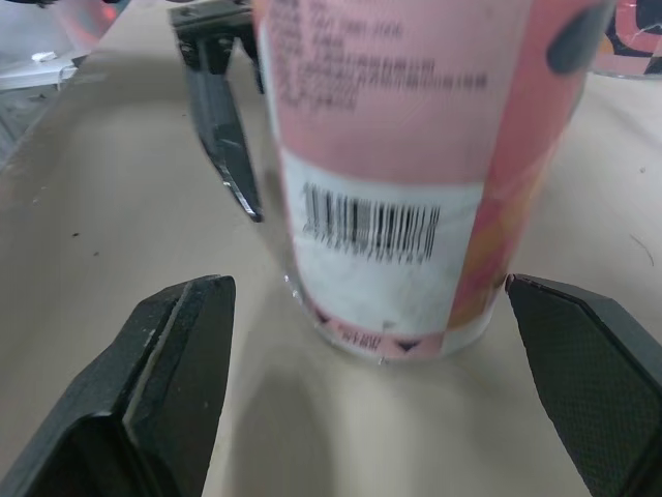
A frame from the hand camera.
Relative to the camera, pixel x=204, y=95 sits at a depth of 0.13 m.
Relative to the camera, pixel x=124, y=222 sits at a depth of 0.15 m.
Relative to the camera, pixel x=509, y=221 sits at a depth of 0.07 m.
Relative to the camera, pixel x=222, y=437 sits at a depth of 0.09 m.
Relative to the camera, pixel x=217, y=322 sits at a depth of 0.08 m.
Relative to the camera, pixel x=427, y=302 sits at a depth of 0.09 m.
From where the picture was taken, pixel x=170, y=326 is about 0.07 m away.
